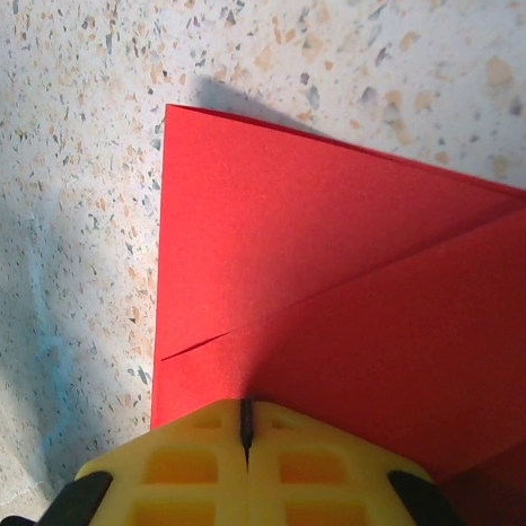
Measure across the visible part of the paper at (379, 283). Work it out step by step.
Actual size ~ 4.4 cm
Edge pixels: (353, 431), (401, 160)
Apparent size = sqrt((401 - 353)**2 + (431 - 160)**2) = 275 px
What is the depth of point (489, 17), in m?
0.052
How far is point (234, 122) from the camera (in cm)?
7.8
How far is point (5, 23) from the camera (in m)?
0.141
